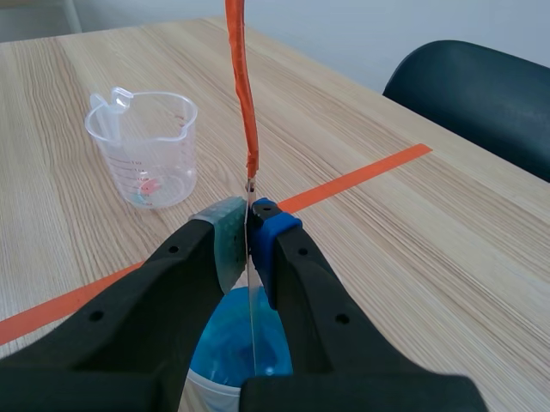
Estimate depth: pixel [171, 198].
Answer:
about 0.329 m
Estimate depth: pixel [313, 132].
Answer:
about 0.458 m
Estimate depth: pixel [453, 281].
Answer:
about 0.291 m
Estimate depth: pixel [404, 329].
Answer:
about 0.256 m
